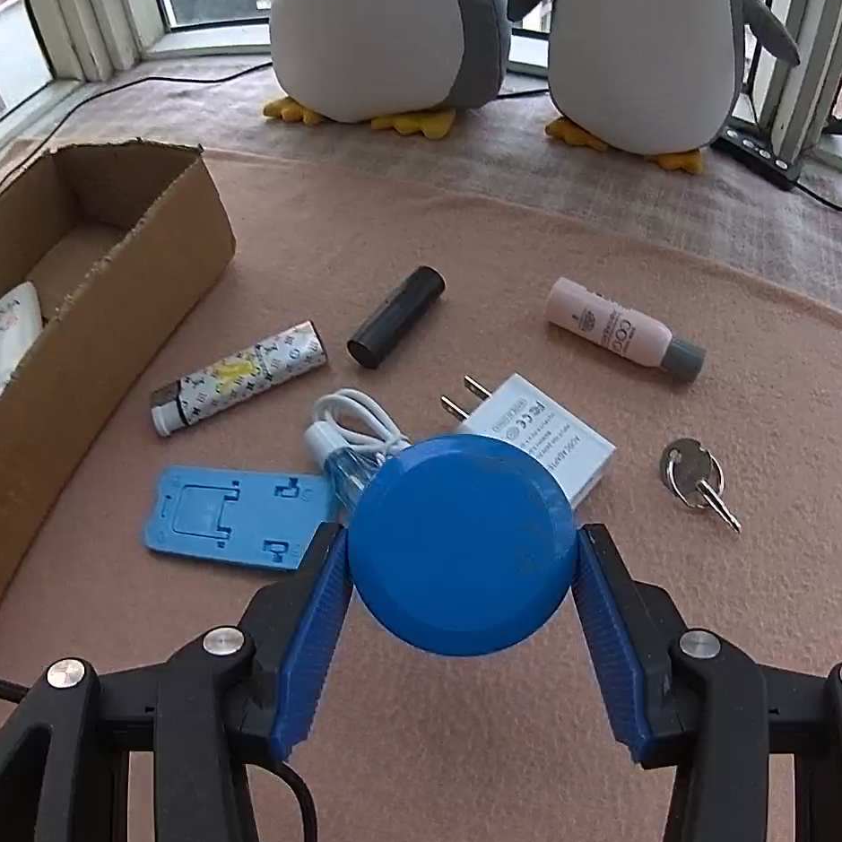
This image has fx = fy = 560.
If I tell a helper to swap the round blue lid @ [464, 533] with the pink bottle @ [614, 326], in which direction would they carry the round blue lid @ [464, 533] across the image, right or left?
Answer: right
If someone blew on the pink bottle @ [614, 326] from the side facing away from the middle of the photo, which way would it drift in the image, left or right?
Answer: left
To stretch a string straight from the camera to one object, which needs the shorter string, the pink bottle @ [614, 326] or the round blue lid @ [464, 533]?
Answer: the round blue lid
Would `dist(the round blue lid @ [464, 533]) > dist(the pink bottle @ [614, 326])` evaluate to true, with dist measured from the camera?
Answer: no
